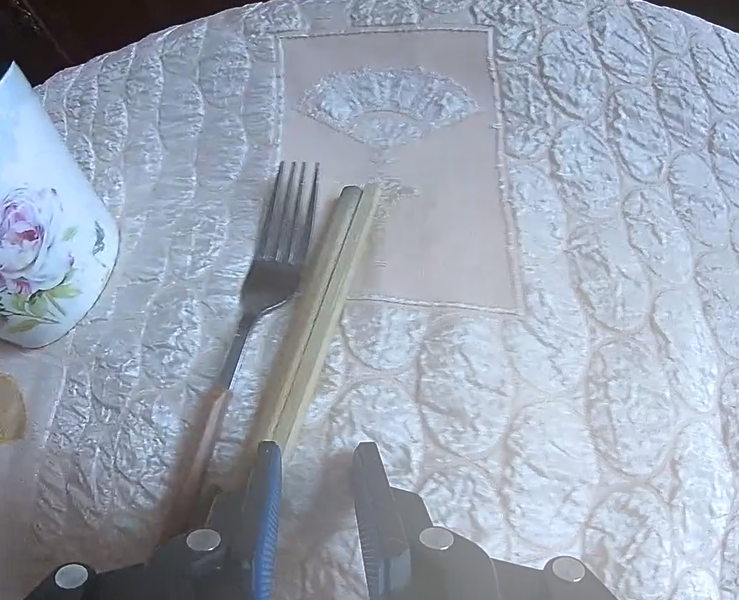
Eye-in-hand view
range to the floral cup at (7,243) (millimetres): 124
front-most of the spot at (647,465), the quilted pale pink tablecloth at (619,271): spot at (647,465)
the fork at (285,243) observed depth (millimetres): 169
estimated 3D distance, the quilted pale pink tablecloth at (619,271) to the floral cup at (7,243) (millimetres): 230
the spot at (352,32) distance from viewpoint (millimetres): 179
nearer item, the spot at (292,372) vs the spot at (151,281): spot at (292,372)
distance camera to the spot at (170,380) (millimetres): 148
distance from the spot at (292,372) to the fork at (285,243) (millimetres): 55
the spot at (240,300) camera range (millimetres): 160
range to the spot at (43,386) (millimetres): 159
